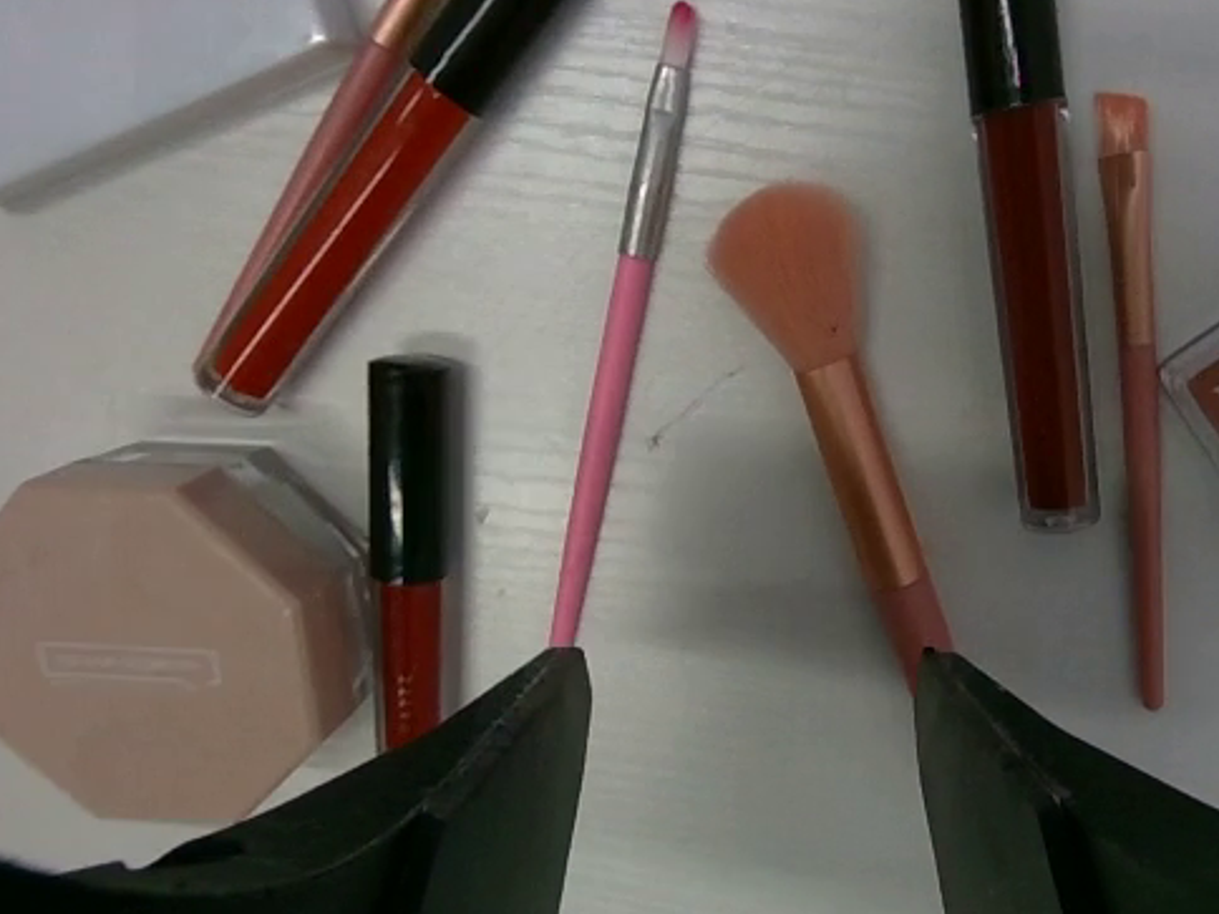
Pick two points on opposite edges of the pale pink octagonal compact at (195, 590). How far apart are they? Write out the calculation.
Real span ≈ 6.9 cm
Endpoints: (25, 761), (304, 482)
Apparent span = √((304 - 25)² + (761 - 482)²) = 395 px
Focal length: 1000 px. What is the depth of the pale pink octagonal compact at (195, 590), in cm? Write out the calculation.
Distance from the camera = focal length × real span / apparent span = 1000 × 6.9 / 395 = 17.5 cm
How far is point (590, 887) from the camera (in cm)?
20.4
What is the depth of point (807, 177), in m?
0.156
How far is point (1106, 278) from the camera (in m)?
0.156
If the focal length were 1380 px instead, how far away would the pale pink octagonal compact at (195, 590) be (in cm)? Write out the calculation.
Distance from the camera = focal length × real span / apparent span = 1380 × 6.9 / 395 = 24.1 cm
